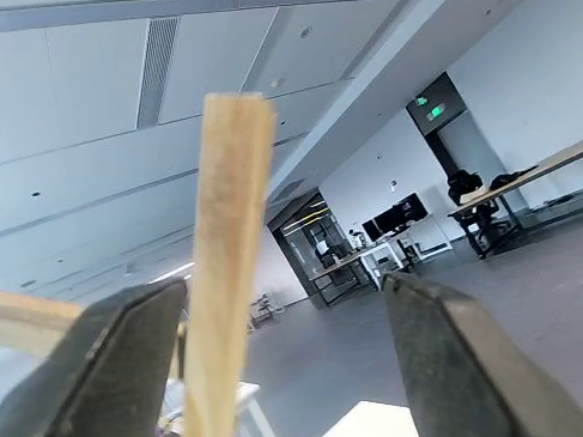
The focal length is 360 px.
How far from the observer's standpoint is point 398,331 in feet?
0.290

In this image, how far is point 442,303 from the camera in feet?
0.229

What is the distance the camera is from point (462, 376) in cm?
6.0

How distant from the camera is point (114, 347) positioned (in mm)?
63

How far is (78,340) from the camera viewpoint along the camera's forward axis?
65 mm

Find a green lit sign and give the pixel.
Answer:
[435,111]

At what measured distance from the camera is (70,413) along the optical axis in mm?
52

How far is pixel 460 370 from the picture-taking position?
0.061 meters

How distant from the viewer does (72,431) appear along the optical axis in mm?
52
